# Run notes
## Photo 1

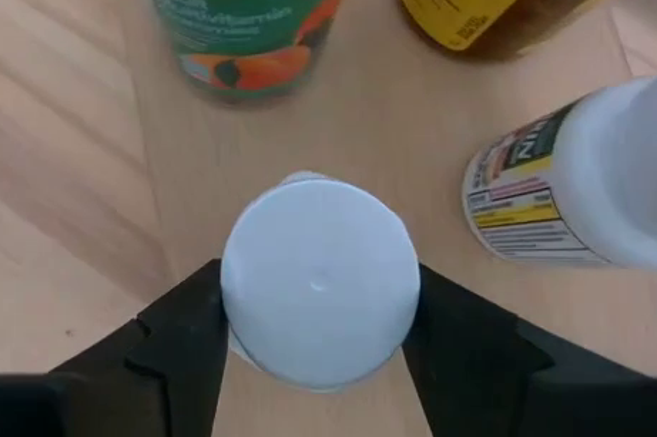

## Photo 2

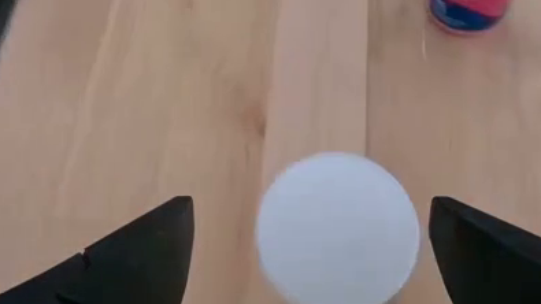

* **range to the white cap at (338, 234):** 5 in.
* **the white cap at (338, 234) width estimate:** 2 in.
